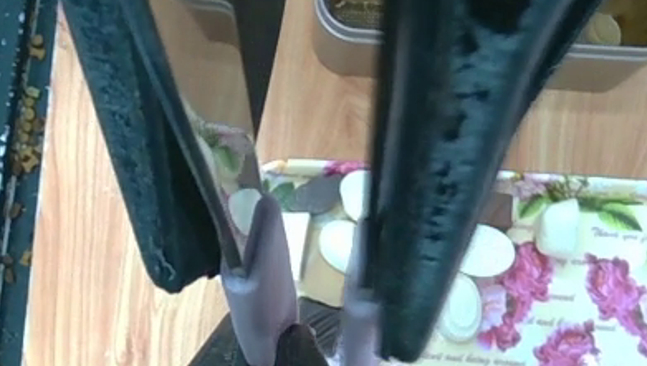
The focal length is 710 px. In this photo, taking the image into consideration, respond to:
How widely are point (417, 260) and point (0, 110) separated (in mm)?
389

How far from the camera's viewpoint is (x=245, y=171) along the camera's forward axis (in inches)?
3.31

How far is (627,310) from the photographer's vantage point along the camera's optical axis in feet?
1.28

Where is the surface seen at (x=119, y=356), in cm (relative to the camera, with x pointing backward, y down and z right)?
(-37.9, 9.5, -11.2)

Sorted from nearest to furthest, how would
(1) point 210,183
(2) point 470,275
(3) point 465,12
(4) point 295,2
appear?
(3) point 465,12 < (1) point 210,183 < (2) point 470,275 < (4) point 295,2

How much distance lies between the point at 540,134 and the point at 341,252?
134mm

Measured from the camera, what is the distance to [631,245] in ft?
1.30

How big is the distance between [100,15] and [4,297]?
1.231 feet

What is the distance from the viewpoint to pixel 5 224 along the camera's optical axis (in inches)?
15.55

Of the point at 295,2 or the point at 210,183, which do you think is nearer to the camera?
the point at 210,183

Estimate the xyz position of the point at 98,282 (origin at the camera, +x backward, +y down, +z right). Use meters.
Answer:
(-0.386, 0.055, -0.125)

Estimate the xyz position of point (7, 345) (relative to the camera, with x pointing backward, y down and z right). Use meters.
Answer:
(-0.383, 0.090, -0.177)

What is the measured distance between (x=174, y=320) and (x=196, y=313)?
0.041 feet

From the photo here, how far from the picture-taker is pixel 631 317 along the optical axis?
0.39 metres

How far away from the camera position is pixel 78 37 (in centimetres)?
6.1

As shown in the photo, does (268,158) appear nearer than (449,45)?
No

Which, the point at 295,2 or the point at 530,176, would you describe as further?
the point at 295,2

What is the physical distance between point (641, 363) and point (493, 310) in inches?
3.35

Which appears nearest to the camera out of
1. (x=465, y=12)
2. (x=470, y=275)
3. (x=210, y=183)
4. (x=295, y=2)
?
(x=465, y=12)

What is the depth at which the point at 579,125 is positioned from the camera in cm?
41.3

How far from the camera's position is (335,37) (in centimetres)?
36.2

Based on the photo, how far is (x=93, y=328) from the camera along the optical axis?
381mm
